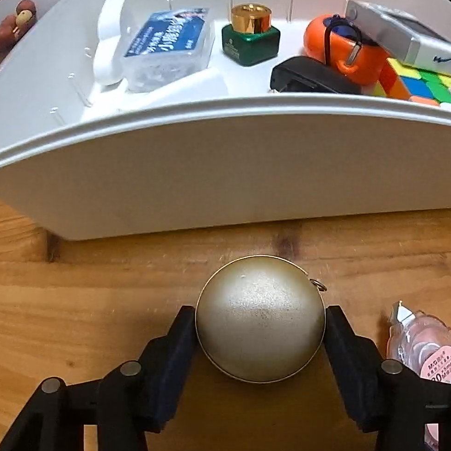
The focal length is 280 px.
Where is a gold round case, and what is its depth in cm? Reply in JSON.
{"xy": [260, 324], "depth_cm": 10.0}
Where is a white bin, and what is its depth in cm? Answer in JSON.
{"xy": [212, 176], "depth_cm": 9.1}
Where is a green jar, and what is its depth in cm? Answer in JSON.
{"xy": [251, 40], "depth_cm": 17.0}
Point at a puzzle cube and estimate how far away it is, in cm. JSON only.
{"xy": [424, 86], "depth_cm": 11.8}
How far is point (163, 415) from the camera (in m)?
0.066
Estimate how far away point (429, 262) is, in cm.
14.1
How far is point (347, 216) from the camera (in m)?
0.148
